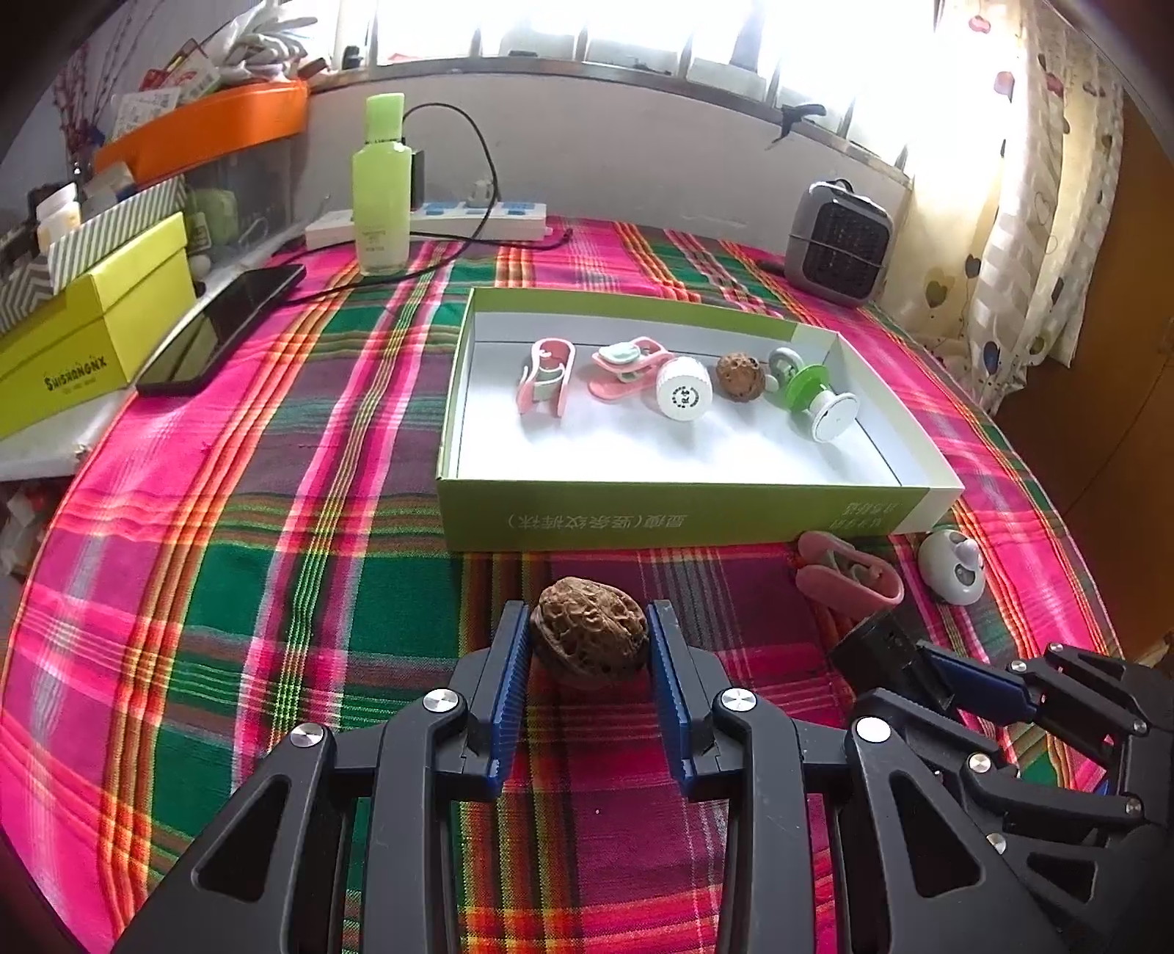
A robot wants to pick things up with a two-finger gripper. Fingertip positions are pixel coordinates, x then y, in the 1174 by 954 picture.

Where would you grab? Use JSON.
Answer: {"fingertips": [[519, 354], [584, 432]]}

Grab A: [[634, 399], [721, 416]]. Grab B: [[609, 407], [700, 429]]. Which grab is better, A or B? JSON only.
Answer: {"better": "A", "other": "slips"}

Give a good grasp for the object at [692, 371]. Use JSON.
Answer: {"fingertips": [[640, 393], [718, 418]]}

